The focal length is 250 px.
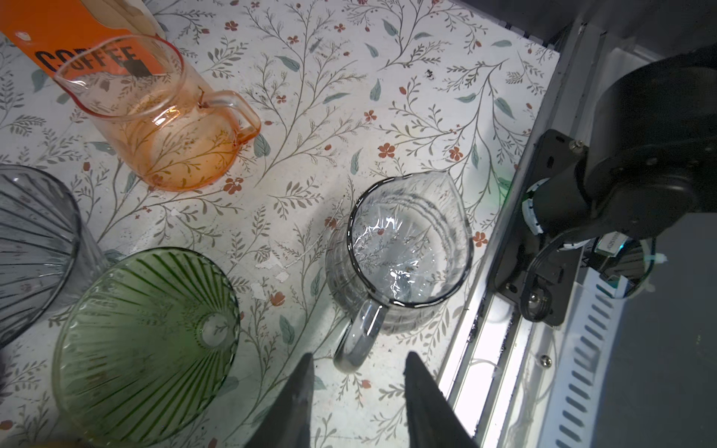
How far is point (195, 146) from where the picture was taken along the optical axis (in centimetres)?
21.0

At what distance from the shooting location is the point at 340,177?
26.4 centimetres

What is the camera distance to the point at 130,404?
0.469 ft

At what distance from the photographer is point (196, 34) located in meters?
0.31

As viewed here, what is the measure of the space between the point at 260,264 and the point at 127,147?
13.0cm

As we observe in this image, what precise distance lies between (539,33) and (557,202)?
0.34 metres

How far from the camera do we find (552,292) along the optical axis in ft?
0.76

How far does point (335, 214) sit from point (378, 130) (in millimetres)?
105

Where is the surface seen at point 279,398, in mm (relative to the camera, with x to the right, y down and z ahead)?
(-22, 46, 71)

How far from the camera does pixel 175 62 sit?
0.662 feet

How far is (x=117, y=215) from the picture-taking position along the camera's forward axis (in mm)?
237

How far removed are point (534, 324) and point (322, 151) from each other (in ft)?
0.86

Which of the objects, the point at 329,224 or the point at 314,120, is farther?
the point at 314,120

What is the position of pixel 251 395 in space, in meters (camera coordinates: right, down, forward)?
(-0.086, 0.128, 0.201)

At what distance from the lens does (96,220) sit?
234mm

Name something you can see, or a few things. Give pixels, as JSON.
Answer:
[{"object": "green glass dripper", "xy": [148, 341]}]

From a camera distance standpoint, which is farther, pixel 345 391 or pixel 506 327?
pixel 506 327

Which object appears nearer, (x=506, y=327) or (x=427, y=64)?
(x=506, y=327)
